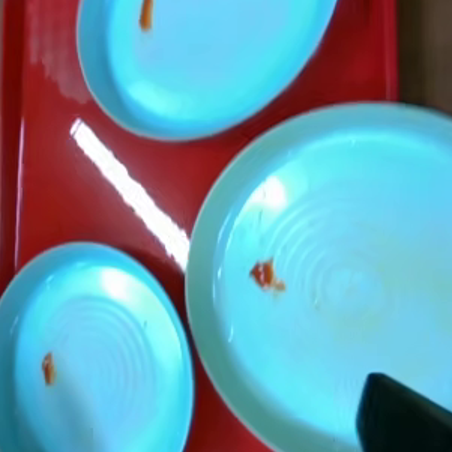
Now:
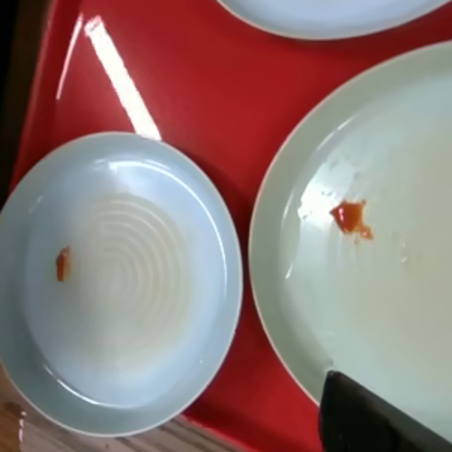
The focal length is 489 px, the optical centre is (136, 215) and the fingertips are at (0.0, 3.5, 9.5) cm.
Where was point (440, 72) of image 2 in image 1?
[290, 145]
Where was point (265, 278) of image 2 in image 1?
[209, 344]
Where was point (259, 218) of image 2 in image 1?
[191, 292]
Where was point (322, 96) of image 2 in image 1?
[212, 182]
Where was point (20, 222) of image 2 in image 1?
[5, 341]
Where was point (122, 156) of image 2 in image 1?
[75, 264]
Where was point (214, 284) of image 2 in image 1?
[170, 359]
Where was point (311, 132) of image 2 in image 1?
[215, 212]
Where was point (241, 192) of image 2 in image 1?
[173, 274]
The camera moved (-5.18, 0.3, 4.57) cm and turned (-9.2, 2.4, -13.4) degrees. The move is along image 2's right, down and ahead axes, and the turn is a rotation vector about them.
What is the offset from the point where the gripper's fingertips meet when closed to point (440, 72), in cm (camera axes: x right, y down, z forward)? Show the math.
Match in image 1: (290, 145)
Lens distortion: small
Corrected for the turn = (290, 145) rotated by (9.2, -2.4, 13.4) degrees = (294, 101)
Disparity in x = 294 - 440 = -146 px
Pixels from centre = 294 - 136 = 158 px
Depth = (focal length × move right - pixels from centre × move ahead) / disparity = (489 × (-5.18) - 158 × 4.57) / (-146) = (-2533.02 - 722.06) / (-146) = -3255.08 / (-146) = 22.3 cm
Right of the camera ≈ 14.0 cm
Down from the camera ≈ -6.6 cm
From the fingertips = (right, down, depth) - fingertips = (14.0, -6.6, 22.3) - (0.0, 3.5, 9.5) = (14.0, -10.1, 12.8) cm
Is that point where the fingertips would close? no
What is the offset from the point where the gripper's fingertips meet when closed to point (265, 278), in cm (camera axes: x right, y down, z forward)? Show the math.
Match in image 1: (209, 344)
Lens distortion: small
Corrected for the turn = (209, 344) rotated by (9.2, -2.4, 13.4) degrees = (165, 274)
Disparity in x = 165 - 265 = -100 px
Pixels from centre = 165 - 136 = 29 px
Depth = (focal length × move right - pixels from centre × move ahead) / disparity = (489 × (-5.18) - 29 × 4.57) / (-100) = (-2533.02 - 132.53) / (-100) = -2665.55 / (-100) = 26.7 cm
Right of the camera = (x - centre x) × depth / focal length = (265 - 136) × 26.7 / 489 = 7.0 cm
Down from the camera = (y - centre y) × depth / focal length = (278 - 215) × 26.7 / 489 = 3.4 cm
From the fingertips = (right, down, depth) - fingertips = (7.0, 3.4, 26.7) - (0.0, 3.5, 9.5) = (7.0, -0.1, 17.2) cm
Is that point where the fingertips would close? no
